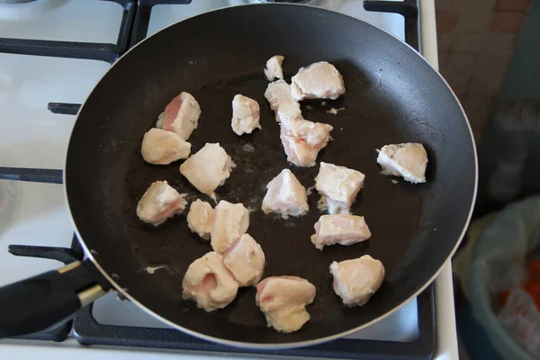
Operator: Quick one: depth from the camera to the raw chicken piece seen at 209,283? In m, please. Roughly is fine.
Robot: 0.55 metres
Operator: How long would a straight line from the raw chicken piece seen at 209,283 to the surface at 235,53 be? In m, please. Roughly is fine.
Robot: 0.20 metres
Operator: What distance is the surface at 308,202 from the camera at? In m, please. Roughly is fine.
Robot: 0.60 metres
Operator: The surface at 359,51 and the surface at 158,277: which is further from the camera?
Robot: the surface at 359,51
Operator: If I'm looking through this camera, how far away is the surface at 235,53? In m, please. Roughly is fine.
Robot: 0.67 metres
